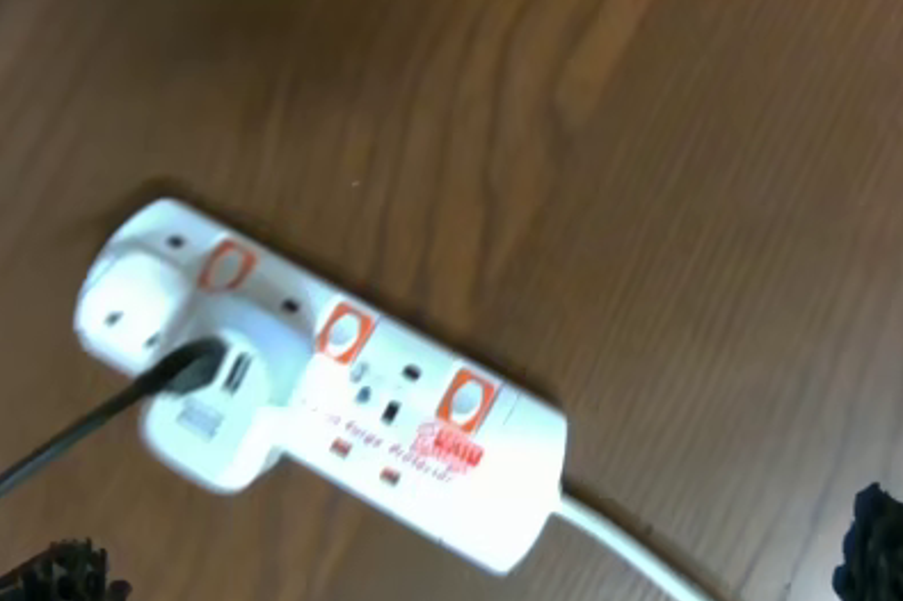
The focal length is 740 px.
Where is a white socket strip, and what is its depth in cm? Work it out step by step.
Position in the image: (344, 394)
Edge pixels: (84, 285), (538, 532)
Apparent span = √((538 - 84)² + (532 - 285)²) = 517 px
Actual span ≈ 20.1 cm
Distance from the camera = focal length · actual span / apparent span = 740 · 20.1 / 517 = 28.8 cm
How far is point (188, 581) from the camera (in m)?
0.328
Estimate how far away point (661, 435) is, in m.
0.294
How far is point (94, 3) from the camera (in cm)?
32.2
